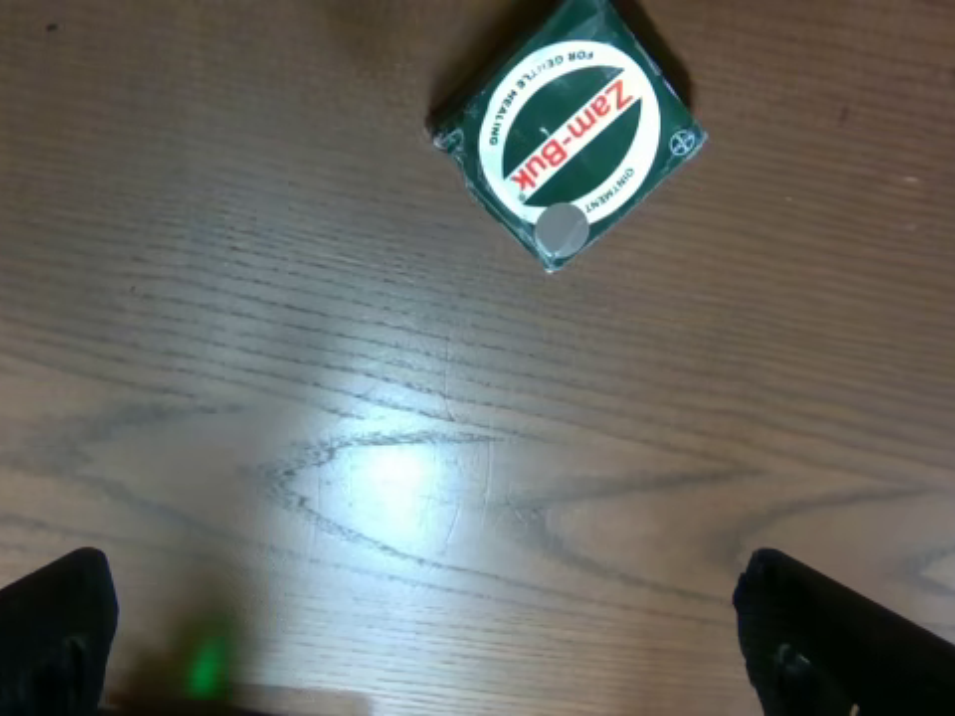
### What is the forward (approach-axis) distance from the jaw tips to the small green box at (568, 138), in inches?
~5.4 in

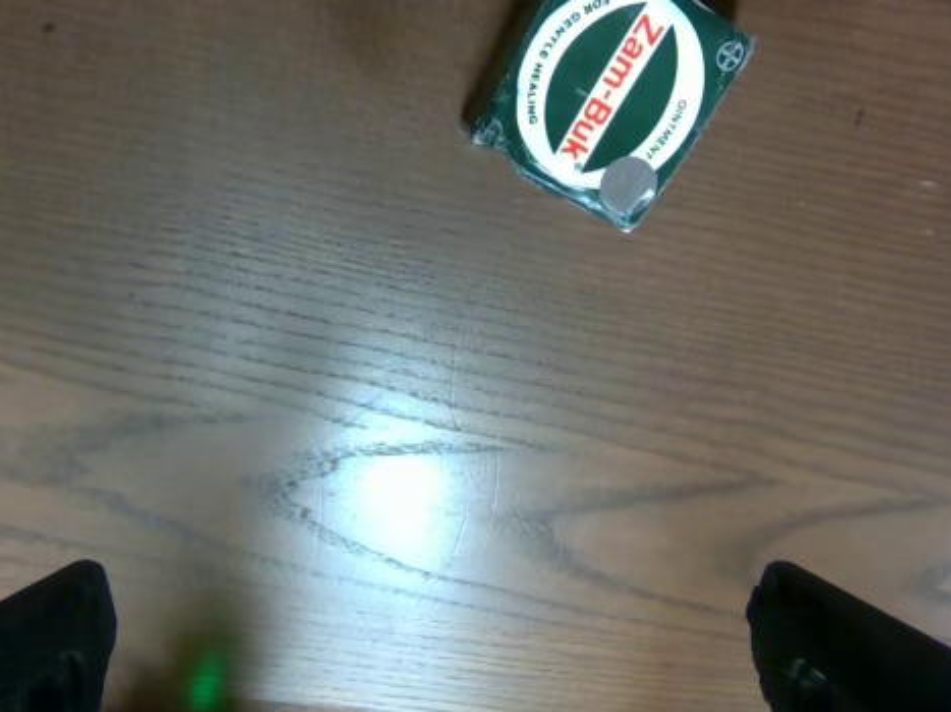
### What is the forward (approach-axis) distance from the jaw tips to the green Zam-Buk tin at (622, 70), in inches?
~5.3 in

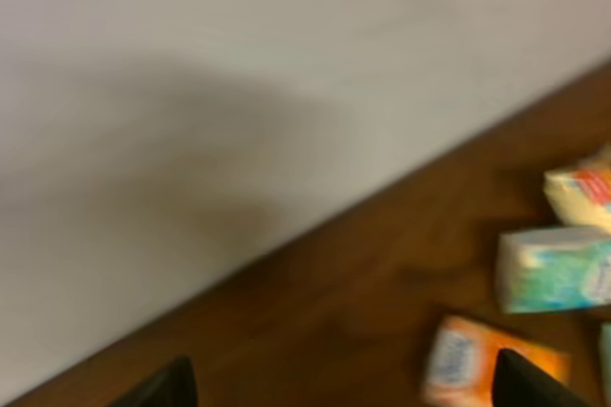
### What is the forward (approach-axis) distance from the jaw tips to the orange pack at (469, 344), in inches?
~5.5 in

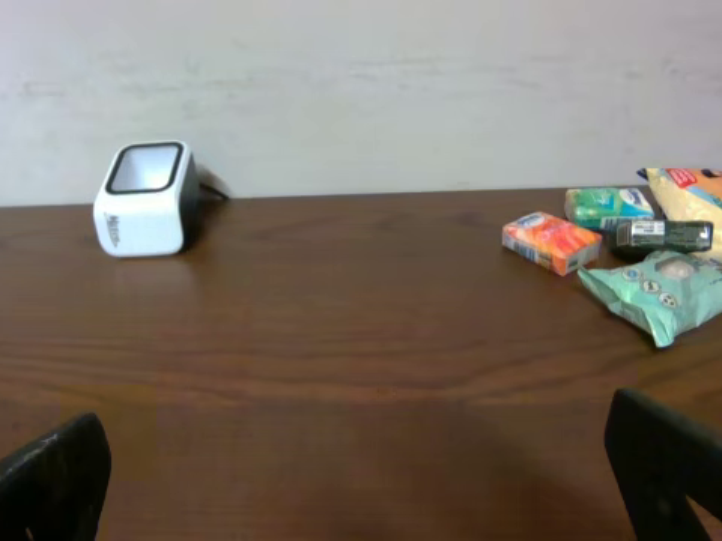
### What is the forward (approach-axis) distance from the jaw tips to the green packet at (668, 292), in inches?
~9.6 in

